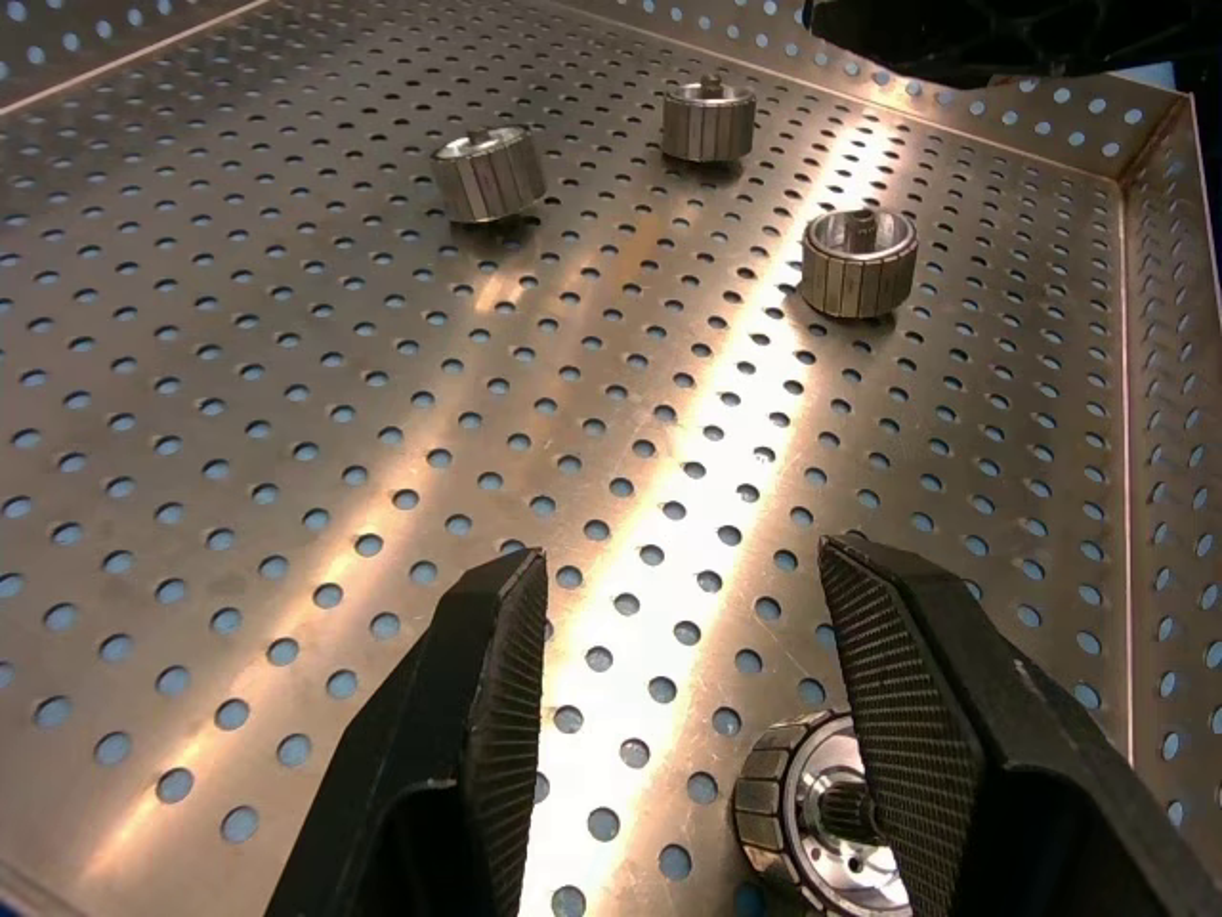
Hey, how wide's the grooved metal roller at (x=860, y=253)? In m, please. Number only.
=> 0.037
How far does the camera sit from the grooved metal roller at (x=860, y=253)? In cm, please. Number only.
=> 24.9
